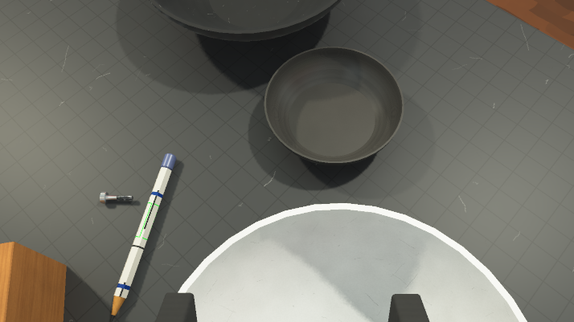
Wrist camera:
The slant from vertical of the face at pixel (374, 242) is 19 deg.
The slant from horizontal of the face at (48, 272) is 90 deg.
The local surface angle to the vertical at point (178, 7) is 49 deg.
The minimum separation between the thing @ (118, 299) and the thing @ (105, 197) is 1.1 centimetres.
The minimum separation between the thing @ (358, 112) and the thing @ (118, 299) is 6.6 centimetres.
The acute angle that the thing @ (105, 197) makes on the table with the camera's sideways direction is 2 deg.
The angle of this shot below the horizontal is 63 deg.
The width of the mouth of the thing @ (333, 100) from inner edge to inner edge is 8.7 centimetres.
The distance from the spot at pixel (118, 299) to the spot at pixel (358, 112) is 19.2 centimetres.
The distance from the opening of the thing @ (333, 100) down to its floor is 2.1 centimetres.
